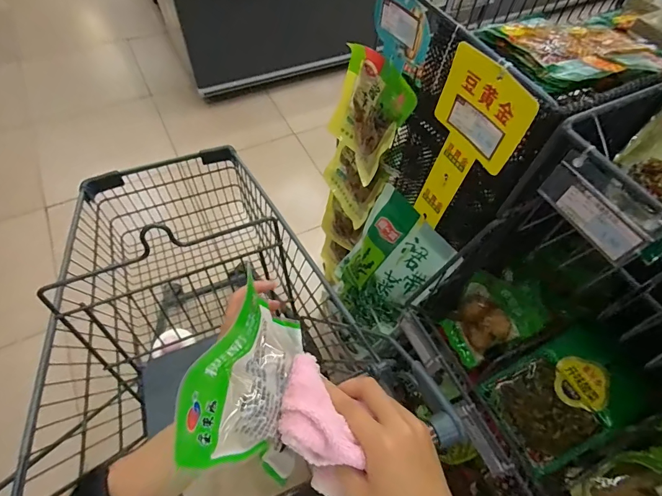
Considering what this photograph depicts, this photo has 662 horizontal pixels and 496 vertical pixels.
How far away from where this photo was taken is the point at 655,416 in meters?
0.55

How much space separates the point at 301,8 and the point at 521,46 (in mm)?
1683

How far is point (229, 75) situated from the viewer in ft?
6.72

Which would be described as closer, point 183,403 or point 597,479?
point 183,403

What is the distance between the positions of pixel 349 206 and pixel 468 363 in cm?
37.2

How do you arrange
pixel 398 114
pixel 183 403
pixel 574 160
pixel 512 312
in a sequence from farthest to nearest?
pixel 512 312 → pixel 398 114 → pixel 574 160 → pixel 183 403

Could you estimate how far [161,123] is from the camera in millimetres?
1984

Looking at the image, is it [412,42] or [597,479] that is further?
[597,479]

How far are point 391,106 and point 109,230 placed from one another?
2.571ft

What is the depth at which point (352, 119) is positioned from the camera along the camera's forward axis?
67.2cm

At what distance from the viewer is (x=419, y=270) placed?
60.9 cm

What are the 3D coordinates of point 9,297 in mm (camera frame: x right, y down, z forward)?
(-1319, 205, 1539)

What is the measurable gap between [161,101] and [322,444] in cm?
217.0

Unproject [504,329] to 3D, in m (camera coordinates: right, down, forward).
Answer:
(0.294, 0.138, 0.635)

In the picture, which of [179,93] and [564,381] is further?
[179,93]

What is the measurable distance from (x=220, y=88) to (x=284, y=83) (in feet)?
1.16

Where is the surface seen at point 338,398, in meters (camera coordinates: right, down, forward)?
(0.006, 0.119, 0.296)

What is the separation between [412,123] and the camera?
0.54 meters

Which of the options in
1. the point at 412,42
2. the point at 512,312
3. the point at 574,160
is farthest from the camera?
the point at 512,312

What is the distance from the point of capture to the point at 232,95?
207.9 cm

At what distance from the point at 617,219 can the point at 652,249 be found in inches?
6.06

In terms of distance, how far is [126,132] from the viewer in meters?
1.92

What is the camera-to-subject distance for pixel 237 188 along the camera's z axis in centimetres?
108.7
